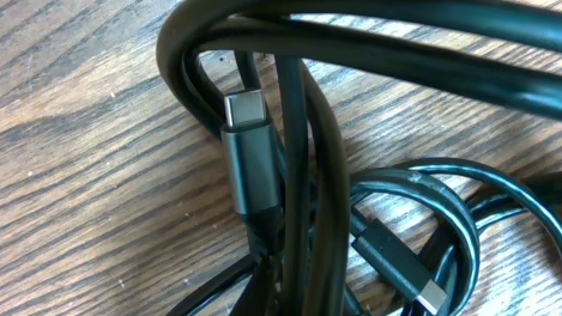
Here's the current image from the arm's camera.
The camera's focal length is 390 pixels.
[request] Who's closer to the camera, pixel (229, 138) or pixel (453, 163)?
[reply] pixel (229, 138)
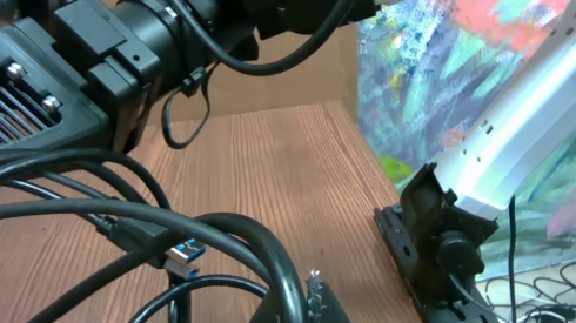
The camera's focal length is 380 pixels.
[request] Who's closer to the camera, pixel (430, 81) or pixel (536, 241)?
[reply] pixel (430, 81)
